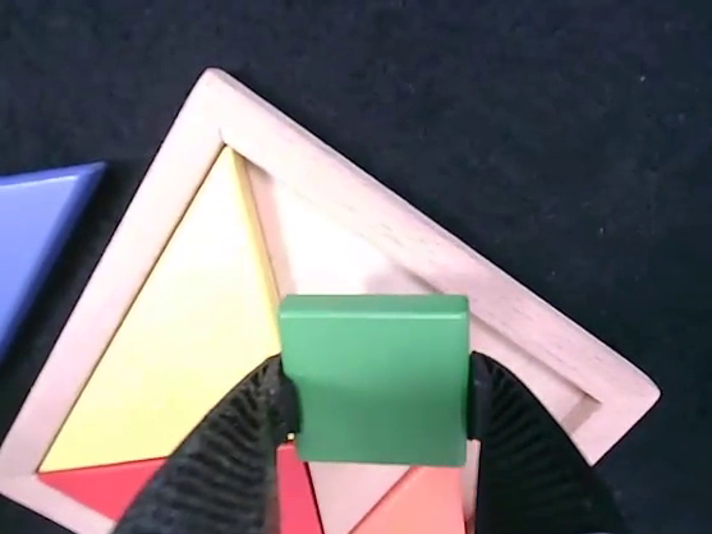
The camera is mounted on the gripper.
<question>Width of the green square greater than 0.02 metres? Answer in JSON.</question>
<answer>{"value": true}</answer>
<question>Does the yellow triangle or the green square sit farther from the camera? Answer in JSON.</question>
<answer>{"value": "yellow triangle"}</answer>
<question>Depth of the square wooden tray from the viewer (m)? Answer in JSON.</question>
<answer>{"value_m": 0.137}</answer>
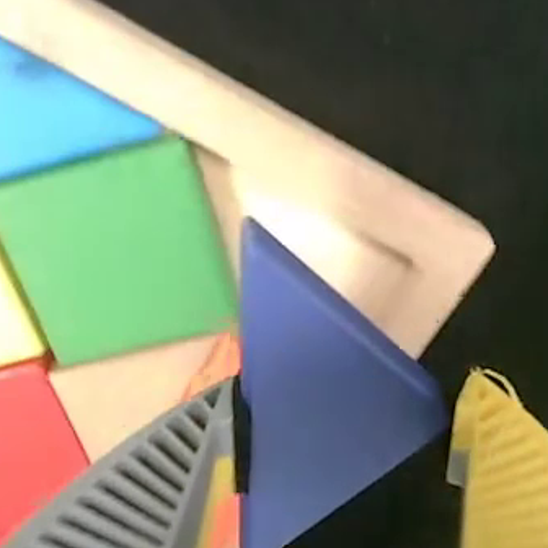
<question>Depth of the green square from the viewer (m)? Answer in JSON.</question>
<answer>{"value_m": 0.128}</answer>
